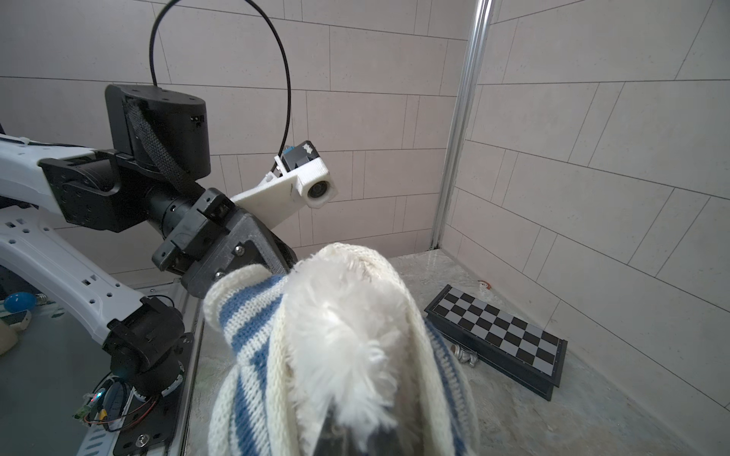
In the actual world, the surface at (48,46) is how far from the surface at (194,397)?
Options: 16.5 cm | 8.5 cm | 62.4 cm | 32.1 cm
62.4 cm

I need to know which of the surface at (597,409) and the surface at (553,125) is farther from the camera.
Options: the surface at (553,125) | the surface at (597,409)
the surface at (553,125)

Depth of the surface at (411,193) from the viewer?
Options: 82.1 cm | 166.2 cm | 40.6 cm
82.1 cm

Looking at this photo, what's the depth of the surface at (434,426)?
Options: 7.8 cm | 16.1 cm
7.8 cm

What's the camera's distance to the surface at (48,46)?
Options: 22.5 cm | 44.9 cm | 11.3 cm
44.9 cm

